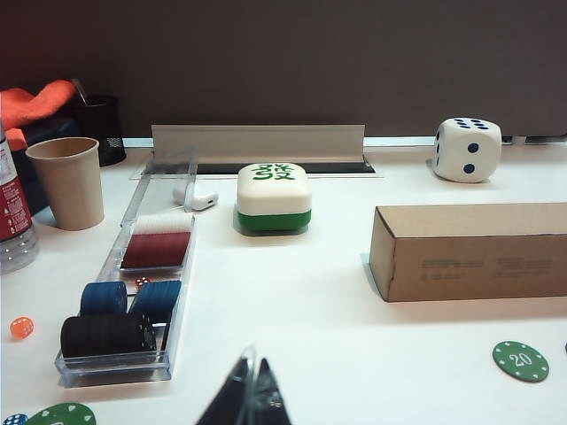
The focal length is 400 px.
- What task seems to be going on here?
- A gripper seems to be positioned over a table to handle or sort game pieces.
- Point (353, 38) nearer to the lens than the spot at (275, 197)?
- no
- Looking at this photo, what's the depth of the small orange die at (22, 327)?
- 32.1 cm
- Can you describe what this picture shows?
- A dark gripper points over a white table holding a clear tray of poker chips, dice, loose green chips, a paper cup, a cardboard box and a large white-and-green tile with green markings.
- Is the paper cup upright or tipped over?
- The paper cup is standing upright.
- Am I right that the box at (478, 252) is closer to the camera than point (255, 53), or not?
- yes
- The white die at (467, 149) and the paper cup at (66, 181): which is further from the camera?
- the white die
